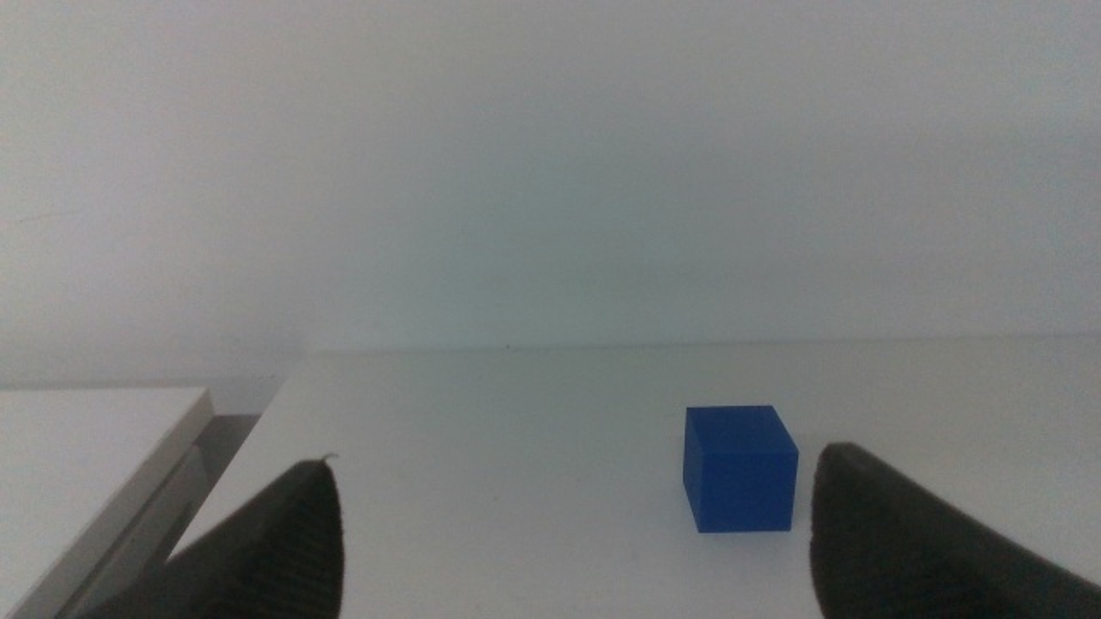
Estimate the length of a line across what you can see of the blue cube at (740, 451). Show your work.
Actual size: about 6.9 cm
Edge pixels: (740, 406), (740, 530)
Size in the image = 530 - 406 = 124 px
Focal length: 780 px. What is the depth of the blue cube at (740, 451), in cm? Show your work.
Distance = focal length * actual size / size in the image = 780 * 6.9 / 124 = 43.4 cm
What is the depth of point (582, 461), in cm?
49.9
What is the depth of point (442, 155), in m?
0.599
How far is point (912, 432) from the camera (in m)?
0.521
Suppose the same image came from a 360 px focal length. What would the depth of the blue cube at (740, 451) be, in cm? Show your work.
Distance = focal length * actual size / size in the image = 360 * 6.9 / 124 = 20.0 cm
